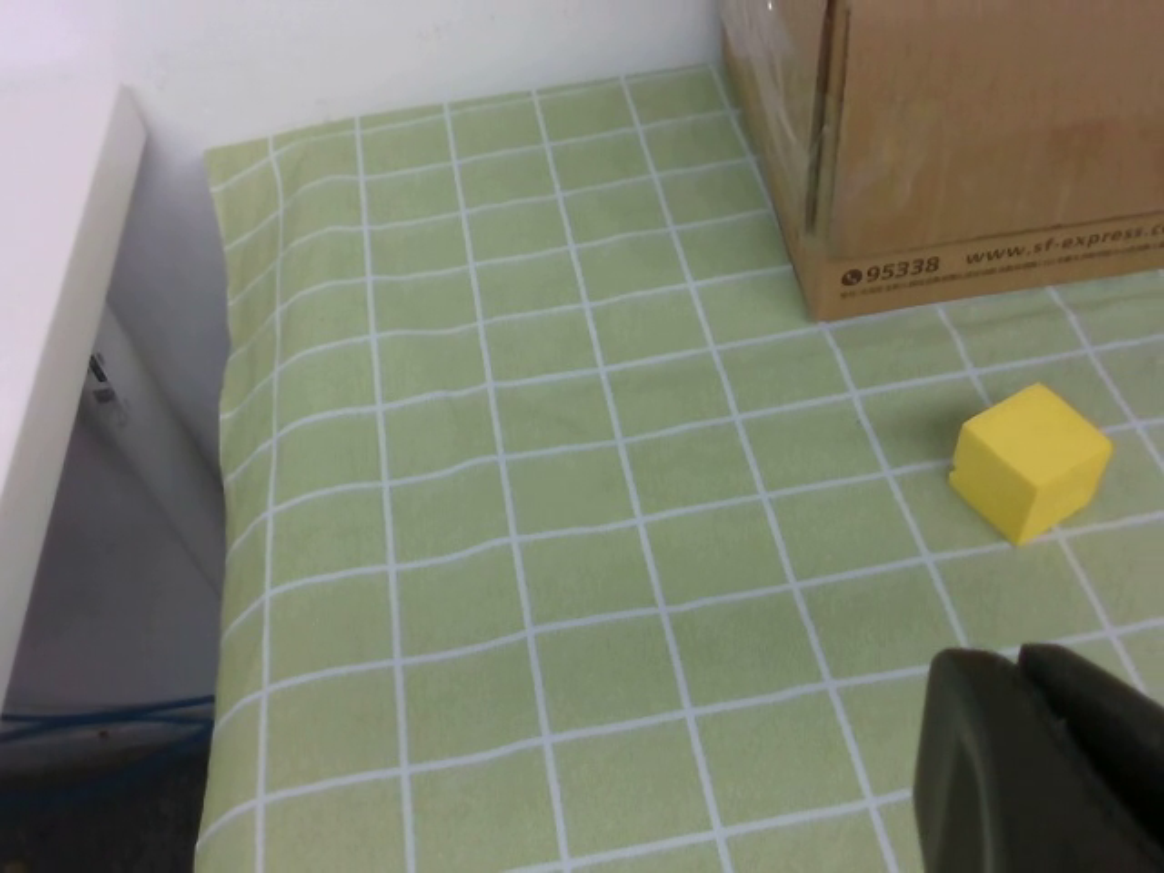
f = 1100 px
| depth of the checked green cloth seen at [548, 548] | 0.420 m |
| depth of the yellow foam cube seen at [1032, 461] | 0.379 m |
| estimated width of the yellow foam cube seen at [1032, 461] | 0.049 m |
